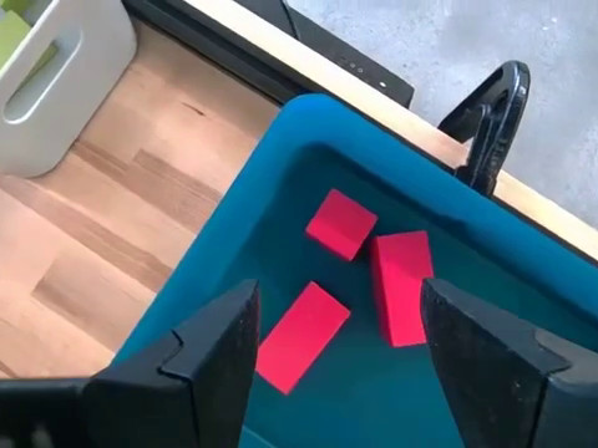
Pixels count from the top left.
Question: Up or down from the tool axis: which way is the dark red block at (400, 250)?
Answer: down

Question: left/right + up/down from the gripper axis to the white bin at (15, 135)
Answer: left: 16.3 cm, up: 2.6 cm

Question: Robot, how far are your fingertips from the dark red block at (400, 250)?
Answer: 12.2 cm

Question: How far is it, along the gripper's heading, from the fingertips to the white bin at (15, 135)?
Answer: 11.6 cm

